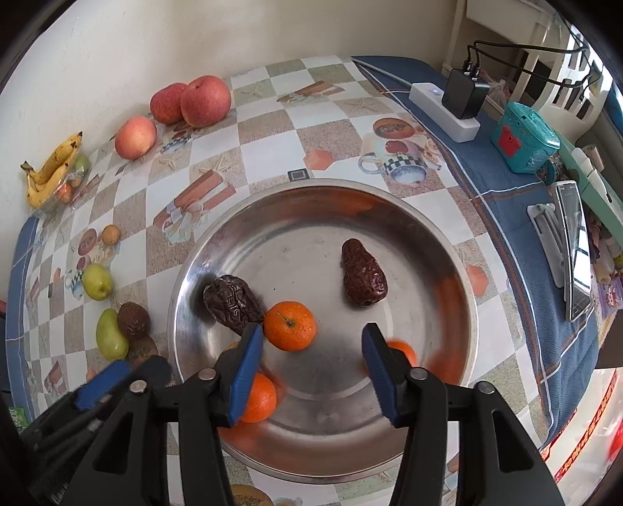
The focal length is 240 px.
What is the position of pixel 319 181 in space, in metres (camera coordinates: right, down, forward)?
(0.007, -0.070, 0.186)

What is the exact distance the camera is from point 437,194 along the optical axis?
20.9cm

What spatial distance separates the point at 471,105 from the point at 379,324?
284 millimetres

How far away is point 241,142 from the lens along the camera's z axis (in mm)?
241

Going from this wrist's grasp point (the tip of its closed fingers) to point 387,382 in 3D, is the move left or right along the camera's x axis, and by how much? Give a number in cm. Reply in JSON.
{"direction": "right", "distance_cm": 2.6}

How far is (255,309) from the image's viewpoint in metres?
0.171

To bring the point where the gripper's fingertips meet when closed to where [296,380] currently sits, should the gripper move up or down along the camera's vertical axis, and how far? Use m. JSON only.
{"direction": "down", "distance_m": 0.049}

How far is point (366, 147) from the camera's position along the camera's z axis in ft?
0.744

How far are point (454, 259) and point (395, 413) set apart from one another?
5.27 inches

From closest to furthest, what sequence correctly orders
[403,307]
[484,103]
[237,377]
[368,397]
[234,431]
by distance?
[237,377]
[234,431]
[368,397]
[403,307]
[484,103]

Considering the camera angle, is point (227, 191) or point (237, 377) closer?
point (237, 377)

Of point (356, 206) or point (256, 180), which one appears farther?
point (256, 180)

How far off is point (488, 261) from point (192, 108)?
1.257ft

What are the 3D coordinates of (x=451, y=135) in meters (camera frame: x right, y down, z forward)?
(0.187, -0.175, 0.240)

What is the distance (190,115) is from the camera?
0.792 feet

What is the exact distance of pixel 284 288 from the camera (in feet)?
0.628

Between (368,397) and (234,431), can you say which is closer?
(234,431)

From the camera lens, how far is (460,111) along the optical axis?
20.6 centimetres

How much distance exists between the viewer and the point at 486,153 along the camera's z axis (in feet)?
0.758

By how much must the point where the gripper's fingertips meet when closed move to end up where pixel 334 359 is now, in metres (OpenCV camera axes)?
(0.017, 0.033, 0.042)

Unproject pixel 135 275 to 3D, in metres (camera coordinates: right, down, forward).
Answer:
(-0.187, 0.009, 0.206)

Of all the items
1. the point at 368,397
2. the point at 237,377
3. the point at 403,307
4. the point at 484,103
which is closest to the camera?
the point at 237,377

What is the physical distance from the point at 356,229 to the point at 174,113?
332 millimetres

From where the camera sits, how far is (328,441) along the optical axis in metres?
0.145

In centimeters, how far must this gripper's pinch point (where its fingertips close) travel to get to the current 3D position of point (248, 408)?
7.0

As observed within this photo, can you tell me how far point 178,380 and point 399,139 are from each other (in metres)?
0.308

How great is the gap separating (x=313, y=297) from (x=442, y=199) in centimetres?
16.0
